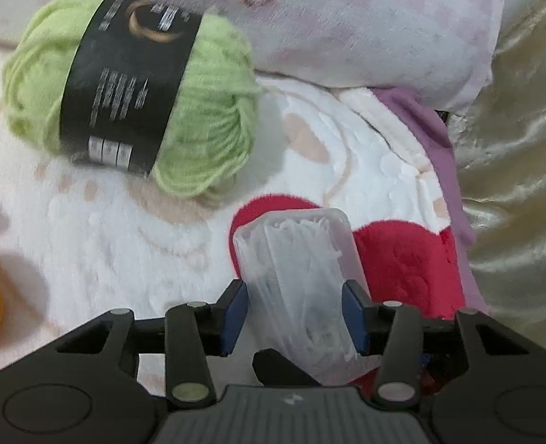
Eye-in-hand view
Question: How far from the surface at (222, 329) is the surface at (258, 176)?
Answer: approx. 11.2 cm

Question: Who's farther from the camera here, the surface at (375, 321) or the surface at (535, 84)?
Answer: the surface at (535, 84)

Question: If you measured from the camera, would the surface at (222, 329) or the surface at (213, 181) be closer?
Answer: the surface at (222, 329)

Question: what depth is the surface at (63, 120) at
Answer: approx. 11.2 cm

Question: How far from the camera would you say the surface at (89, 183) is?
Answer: approx. 14.9 cm

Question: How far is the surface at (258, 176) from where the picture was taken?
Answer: approx. 19.5 cm

